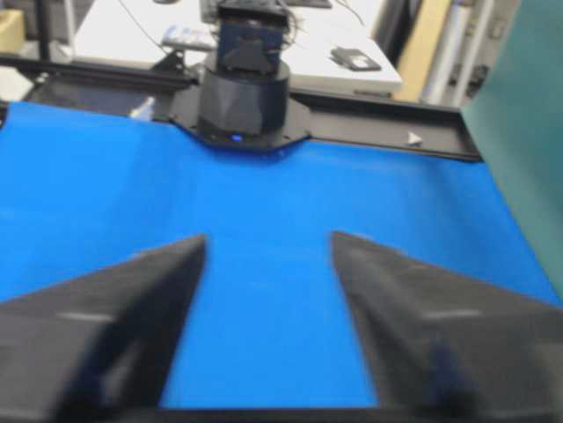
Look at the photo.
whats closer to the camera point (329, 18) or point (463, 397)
Point (463, 397)
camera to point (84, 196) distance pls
629 millimeters
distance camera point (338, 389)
473 millimeters
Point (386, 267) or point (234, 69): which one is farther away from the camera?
Point (234, 69)
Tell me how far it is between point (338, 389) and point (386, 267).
383 millimeters
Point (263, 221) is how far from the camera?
644 millimeters
